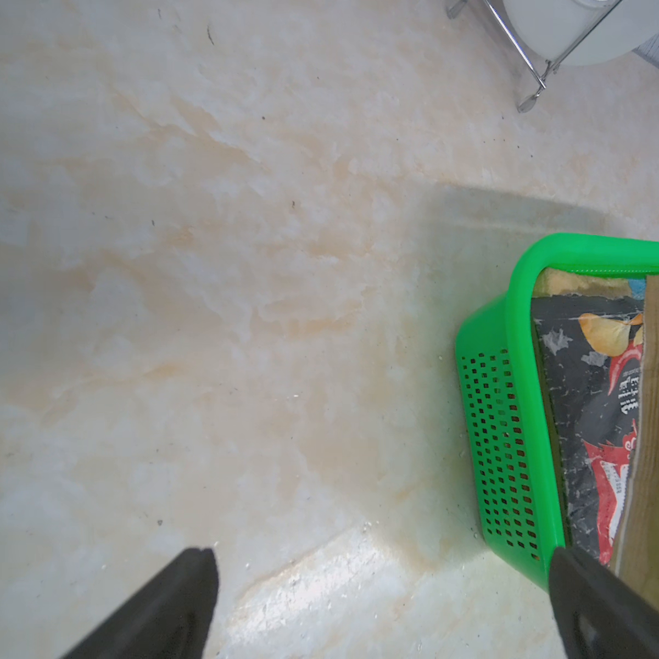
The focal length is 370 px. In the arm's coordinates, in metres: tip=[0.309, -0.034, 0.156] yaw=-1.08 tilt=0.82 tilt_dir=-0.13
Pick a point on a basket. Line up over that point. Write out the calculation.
Basket: pixel (500, 434)
Spot straight below the gripper: (242, 478)
Offset right in the picture: about 0.164 m
Offset up in the picture: about 0.021 m
Picture right, in the arm's axes = (cos(yaw), sin(yaw)) = (cos(-1.08), sin(-1.08)) = (0.471, -0.882)
Picture up, in the arm's axes = (-sin(yaw), cos(yaw)) = (0.882, 0.471)
Move = offset right * picture right + offset up * picture up = 0.164 * (0.471, -0.882) + 0.021 * (0.882, 0.471) = (0.096, -0.135) m
New position = tip + move = (0.309, -0.034) + (0.096, -0.135) = (0.405, -0.169) m
Length of the move = sqrt(0.096^2 + (-0.135)^2) = 0.166 m
Already lined up (within 0.02 m)? 0.166 >= 0.02, so no
